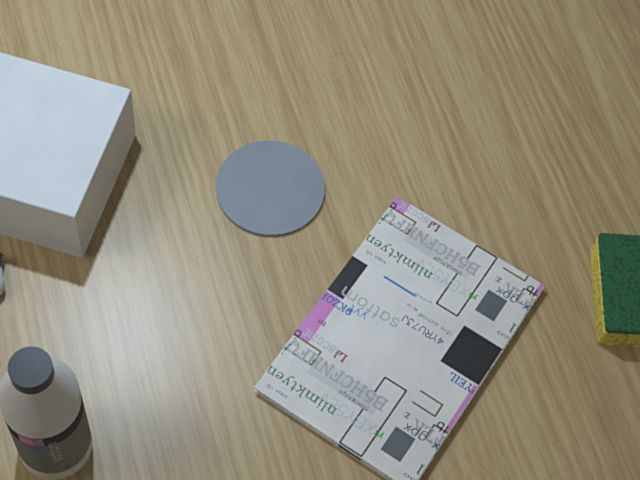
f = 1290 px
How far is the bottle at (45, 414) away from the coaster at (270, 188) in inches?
Roughly 12.8 inches in a straight line.
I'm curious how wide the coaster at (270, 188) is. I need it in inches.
Roughly 3.7 inches.
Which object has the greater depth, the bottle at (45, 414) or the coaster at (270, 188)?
The coaster, by depth.
